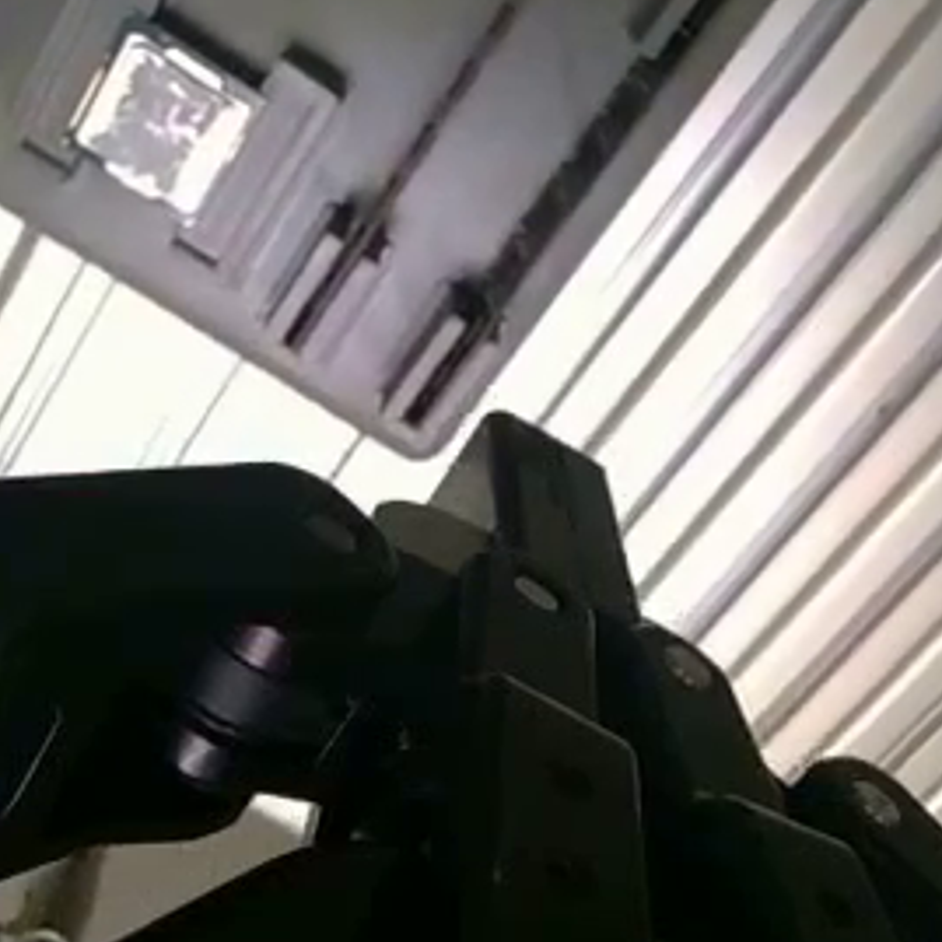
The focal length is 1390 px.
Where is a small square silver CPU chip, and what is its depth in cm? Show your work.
Position in the image: (166, 117)
Edges: (100, 81), (230, 164)
Span in the image = √((230 - 100)² + (164 - 81)²) = 154 px
Physical span ≈ 3.5 cm
Distance from the camera = focal length × physical span / span in the image = 1390 × 3.5 / 154 = 31.6 cm
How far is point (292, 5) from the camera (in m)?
0.324
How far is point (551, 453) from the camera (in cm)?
16.1
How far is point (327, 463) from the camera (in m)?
0.387
